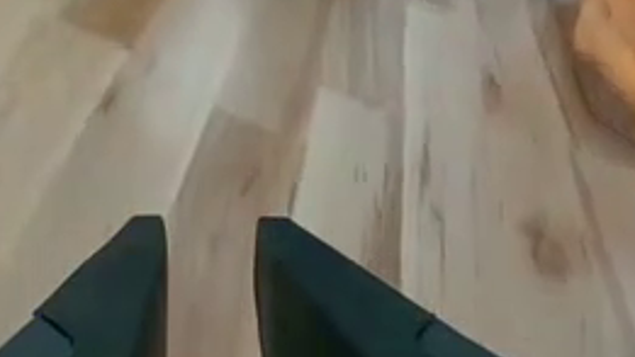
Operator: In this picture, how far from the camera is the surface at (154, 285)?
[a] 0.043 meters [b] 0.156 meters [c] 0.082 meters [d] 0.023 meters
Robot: [c] 0.082 meters
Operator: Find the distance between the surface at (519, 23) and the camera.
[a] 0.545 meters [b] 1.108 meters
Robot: [a] 0.545 meters
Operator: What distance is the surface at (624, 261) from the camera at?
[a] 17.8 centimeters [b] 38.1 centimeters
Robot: [b] 38.1 centimeters
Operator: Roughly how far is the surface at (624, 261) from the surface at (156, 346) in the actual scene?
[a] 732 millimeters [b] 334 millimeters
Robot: [b] 334 millimeters
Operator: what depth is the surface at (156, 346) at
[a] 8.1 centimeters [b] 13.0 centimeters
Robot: [a] 8.1 centimeters
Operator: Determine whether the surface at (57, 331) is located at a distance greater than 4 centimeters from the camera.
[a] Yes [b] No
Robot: [a] Yes
